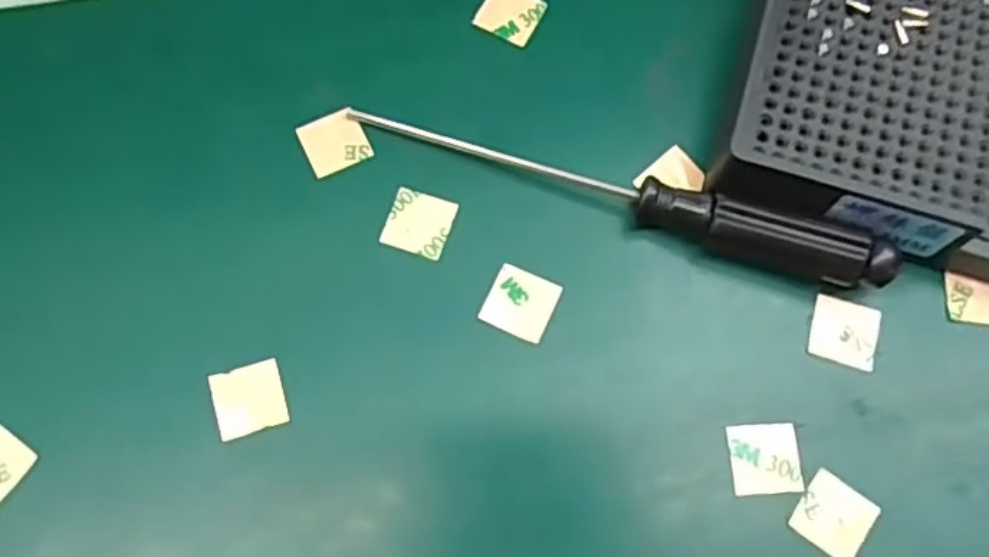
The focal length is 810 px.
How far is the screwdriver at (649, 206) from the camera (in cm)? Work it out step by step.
Opposite edges: (347, 115), (899, 258)
True size parallel to the image plane ≈ 13.4 cm
Size in pixels = √((899 − 347)² + (258 − 115)²) = 570 px
Depth = focal length × true size ÷ size in pixels = 810 × 13.4 ÷ 570 = 19.0 cm
